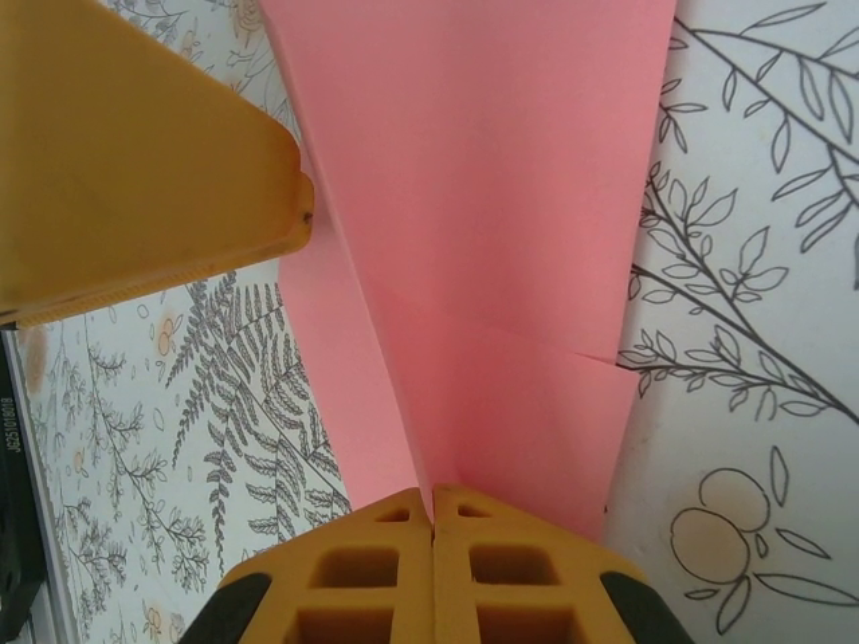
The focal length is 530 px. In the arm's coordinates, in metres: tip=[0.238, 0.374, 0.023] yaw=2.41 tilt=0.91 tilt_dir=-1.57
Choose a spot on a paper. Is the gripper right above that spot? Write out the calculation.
Paper: pixel (497, 215)
Going straight down, the gripper lands at: (462, 507)
Offset right in the picture: about 0.011 m
Offset up in the picture: about 0.055 m
Picture right, in the arm's axes = (cos(yaw), sin(yaw)) = (cos(2.41), sin(2.41)) = (-0.744, 0.668)
Picture up, in the arm's axes = (-sin(yaw), cos(yaw)) = (-0.668, -0.744)
Move = offset right * picture right + offset up * picture up = 0.011 * (-0.744, 0.668) + 0.055 * (-0.668, -0.744) = (-0.045, -0.034) m
Target = tip + move = (0.238, 0.374) + (-0.045, -0.034) = (0.193, 0.340) m
Distance to move = sqrt((-0.045)^2 + (-0.034)^2) = 0.056 m
Lined up (within 0.02 m)? 0.056 >= 0.02, so no
